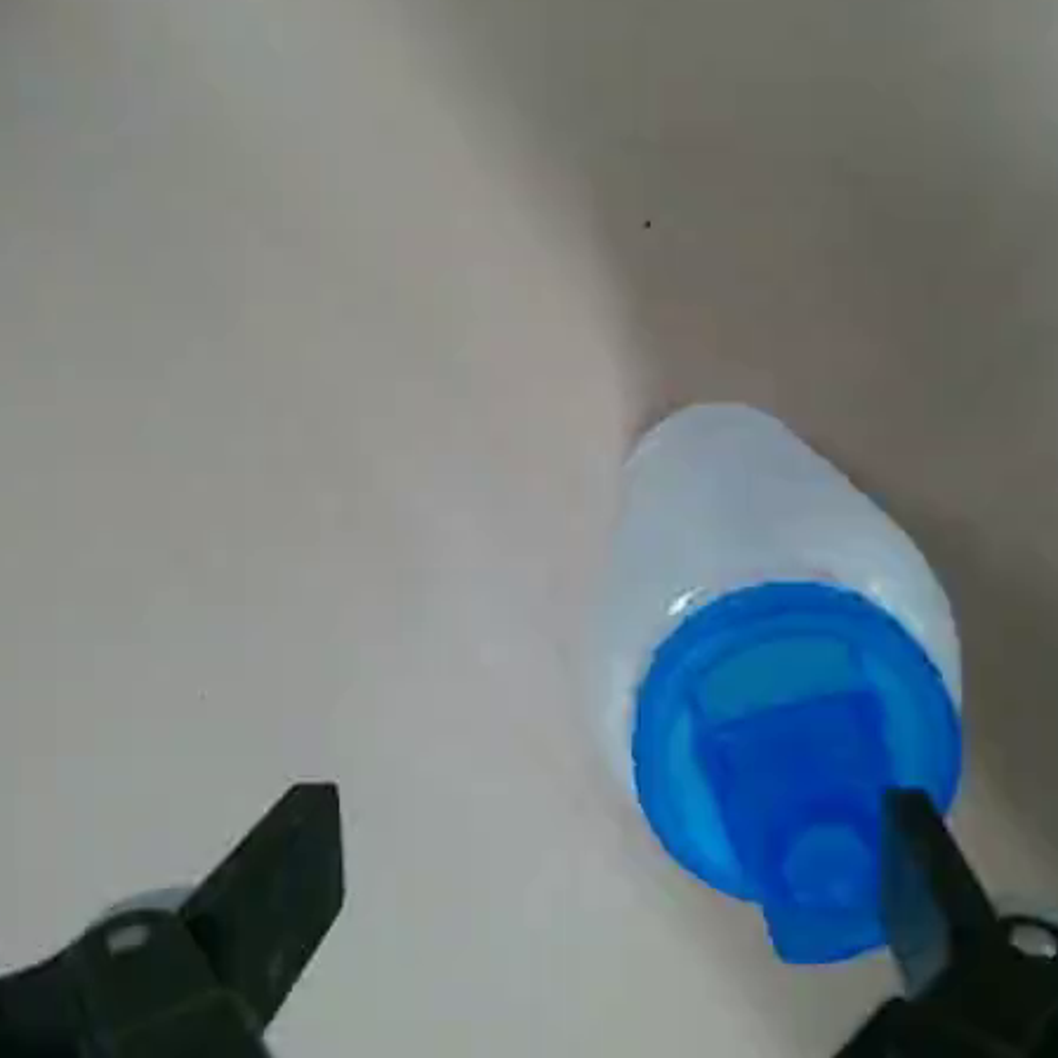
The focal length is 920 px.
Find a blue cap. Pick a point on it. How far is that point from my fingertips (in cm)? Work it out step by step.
Where the fingertips would meet: at (615, 802), depth: about 15.6 cm
Blue cap: at (792, 703), depth: about 16.2 cm
Forward = object depth - fingertip depth = 16.2 - 15.6 = 0.6 cm
Right of the fingertips: about 3.1 cm
Down from the fingertips: about -1.6 cm
Straight-line distance = sqrt(forward^2 + right^2 + down^2) = sqrt(0.6^2 + 3.1^2 + (-1.6)^2) = 3.5 cm
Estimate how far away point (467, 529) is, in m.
0.411
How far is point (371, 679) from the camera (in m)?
0.424
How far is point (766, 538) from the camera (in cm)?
19.4
